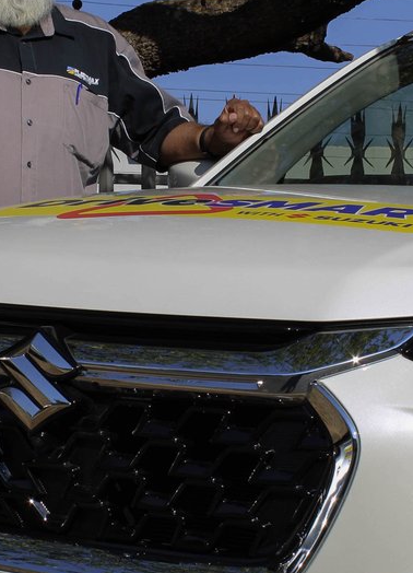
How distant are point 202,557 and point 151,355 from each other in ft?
1.06

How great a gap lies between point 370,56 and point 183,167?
2.01 ft

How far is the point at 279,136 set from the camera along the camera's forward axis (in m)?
3.80

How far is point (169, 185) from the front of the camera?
146 inches

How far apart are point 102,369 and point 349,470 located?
46cm

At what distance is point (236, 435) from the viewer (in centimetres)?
222

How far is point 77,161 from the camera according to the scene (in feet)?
13.7

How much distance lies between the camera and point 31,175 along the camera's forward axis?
13.3 ft

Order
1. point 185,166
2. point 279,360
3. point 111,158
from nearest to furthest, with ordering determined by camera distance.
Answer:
point 279,360, point 185,166, point 111,158

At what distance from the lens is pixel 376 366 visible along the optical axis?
83.6 inches

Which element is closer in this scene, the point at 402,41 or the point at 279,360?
the point at 279,360

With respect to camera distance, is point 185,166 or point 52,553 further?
point 185,166

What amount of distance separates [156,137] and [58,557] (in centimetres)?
219

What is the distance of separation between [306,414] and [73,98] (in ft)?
7.30

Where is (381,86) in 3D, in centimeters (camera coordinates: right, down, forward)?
(47, -53, 383)

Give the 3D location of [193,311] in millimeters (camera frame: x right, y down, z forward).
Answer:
(-20, 38, 2244)

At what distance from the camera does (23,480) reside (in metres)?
2.44

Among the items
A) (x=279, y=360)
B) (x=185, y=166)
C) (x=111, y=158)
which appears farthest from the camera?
(x=111, y=158)

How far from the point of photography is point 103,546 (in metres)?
2.33

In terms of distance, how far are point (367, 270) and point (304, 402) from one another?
9.2 inches

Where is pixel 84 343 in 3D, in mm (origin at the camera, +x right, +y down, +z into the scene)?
(-200, 94, 2360)

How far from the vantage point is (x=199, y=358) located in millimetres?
2246
